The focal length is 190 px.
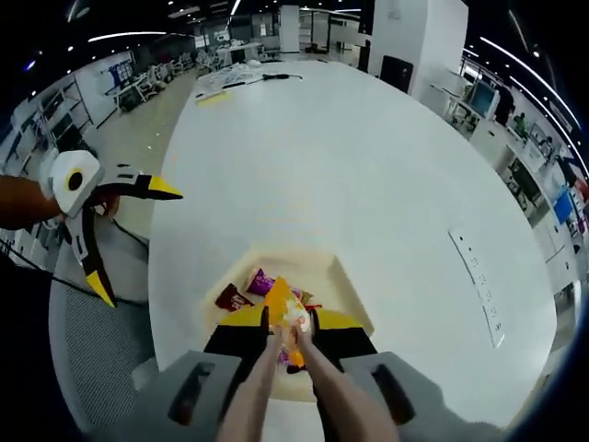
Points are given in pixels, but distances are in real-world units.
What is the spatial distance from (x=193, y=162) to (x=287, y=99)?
429 mm

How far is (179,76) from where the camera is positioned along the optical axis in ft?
14.691

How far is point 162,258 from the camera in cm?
28.4

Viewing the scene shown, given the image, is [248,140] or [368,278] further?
[248,140]

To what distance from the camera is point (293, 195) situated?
0.354 meters

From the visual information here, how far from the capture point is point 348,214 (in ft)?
1.087

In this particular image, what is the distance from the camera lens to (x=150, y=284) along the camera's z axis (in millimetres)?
256

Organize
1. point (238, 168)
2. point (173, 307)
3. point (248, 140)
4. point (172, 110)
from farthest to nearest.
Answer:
point (172, 110) > point (248, 140) > point (238, 168) > point (173, 307)

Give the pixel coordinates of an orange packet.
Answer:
(280, 302)

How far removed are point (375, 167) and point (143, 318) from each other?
22.16 inches

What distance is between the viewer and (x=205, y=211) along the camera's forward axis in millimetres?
337

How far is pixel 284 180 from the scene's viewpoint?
377 mm

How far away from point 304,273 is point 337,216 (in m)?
0.119

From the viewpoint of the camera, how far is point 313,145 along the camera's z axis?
44.4cm

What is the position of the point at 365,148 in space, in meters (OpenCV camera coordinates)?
(0.187, -0.189, 0.443)

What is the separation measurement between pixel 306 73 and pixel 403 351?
1278 millimetres

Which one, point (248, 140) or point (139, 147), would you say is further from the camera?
point (139, 147)

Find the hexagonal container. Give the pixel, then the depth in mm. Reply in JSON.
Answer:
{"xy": [343, 278], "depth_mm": 241}

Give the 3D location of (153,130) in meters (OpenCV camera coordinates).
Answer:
(-2.284, -1.531, 2.325)
